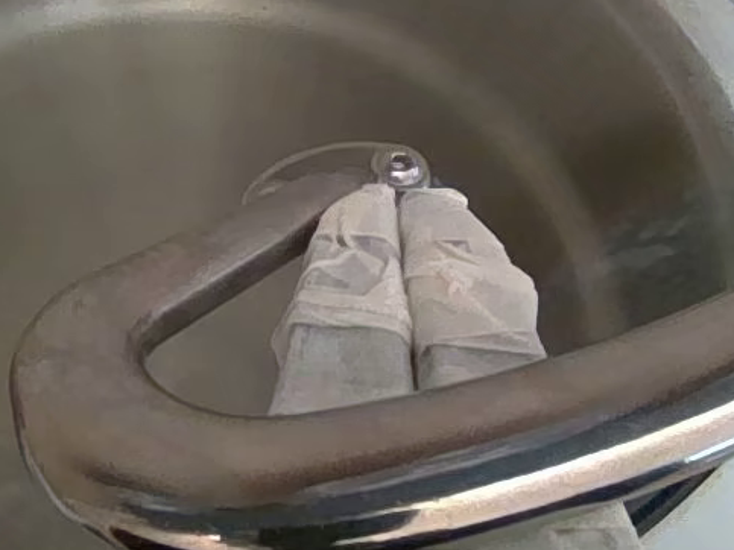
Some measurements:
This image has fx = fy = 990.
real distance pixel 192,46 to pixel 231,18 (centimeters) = 1.6
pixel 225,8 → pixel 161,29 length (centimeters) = 2.3
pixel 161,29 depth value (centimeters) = 33.2
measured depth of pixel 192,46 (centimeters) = 33.1
